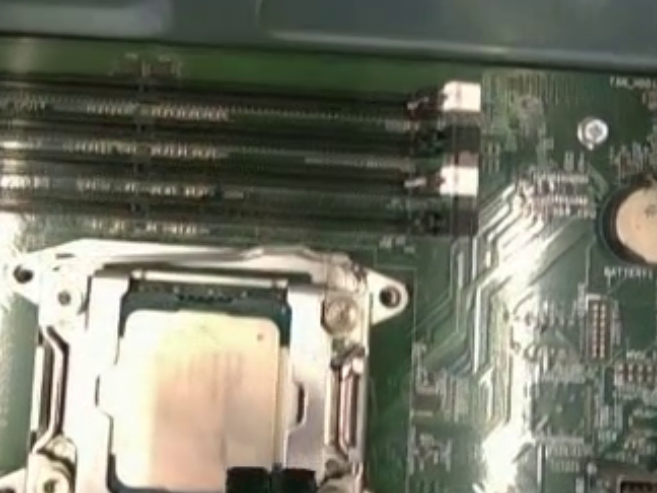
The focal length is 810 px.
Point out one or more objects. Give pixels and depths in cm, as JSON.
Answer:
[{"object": "cpu cover", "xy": [57, 400], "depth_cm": 19.5}]

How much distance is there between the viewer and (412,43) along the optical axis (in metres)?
0.209

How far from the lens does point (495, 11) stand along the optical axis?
0.608 ft

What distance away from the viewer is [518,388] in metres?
0.217

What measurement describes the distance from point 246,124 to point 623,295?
107mm

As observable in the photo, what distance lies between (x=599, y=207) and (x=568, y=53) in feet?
0.134

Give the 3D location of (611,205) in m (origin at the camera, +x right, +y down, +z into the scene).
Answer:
(0.072, -0.011, 0.218)

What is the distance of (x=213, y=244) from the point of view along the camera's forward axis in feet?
0.672

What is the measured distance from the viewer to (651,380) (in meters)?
0.222

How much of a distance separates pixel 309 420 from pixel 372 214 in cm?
5.4

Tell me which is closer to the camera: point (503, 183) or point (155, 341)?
point (155, 341)

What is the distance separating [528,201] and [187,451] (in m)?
0.108

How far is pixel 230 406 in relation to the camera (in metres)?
0.198

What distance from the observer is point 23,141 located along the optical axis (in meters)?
0.199

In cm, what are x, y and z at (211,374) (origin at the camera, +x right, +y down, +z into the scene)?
(-2.9, 3.1, 19.7)

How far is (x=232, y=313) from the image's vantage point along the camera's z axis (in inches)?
7.88
